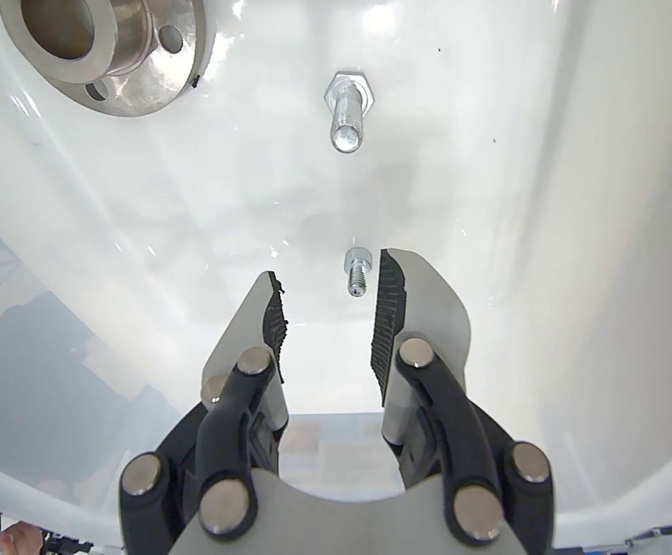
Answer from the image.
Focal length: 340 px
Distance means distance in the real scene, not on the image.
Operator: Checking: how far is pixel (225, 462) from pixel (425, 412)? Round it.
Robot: About 4 cm.
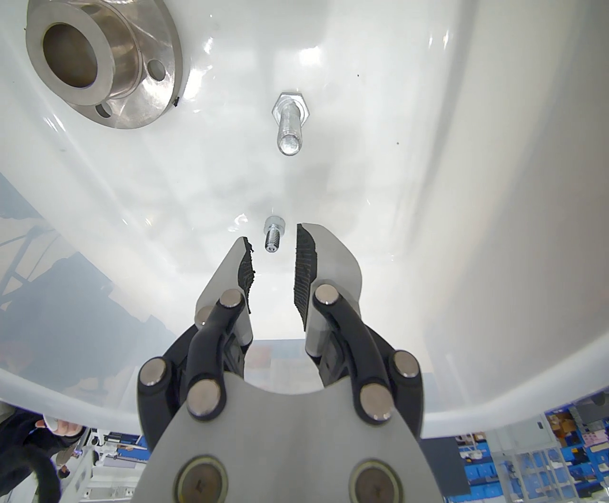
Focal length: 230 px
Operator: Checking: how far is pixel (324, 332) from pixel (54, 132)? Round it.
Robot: About 16 cm.
